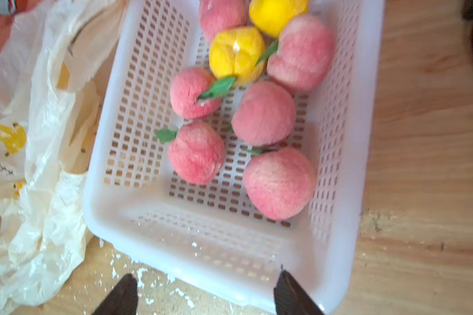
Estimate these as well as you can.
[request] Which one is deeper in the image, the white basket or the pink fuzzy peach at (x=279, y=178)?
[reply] The white basket.
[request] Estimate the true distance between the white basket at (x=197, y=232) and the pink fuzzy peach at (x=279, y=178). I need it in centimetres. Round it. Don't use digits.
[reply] Eleven centimetres.
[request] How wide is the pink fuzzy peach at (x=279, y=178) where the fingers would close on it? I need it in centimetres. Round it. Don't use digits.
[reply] Six centimetres.
